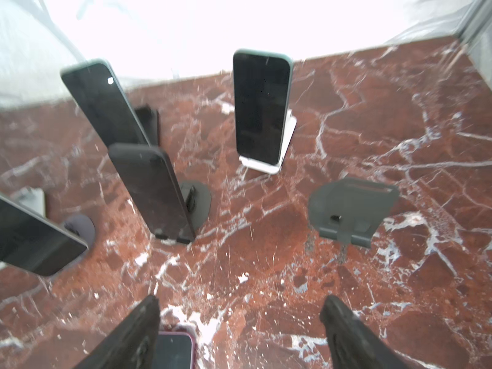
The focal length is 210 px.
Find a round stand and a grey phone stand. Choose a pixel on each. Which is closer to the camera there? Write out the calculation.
Round stand: at (199, 206), depth ≈ 33.5 cm
Grey phone stand: at (349, 206), depth ≈ 22.7 cm
Comparison: 22.7 < 33.5
Closer: grey phone stand
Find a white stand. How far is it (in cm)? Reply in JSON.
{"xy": [250, 163], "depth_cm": 34.1}
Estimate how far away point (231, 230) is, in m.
0.310
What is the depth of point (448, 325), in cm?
22.6
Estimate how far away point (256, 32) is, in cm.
42.9
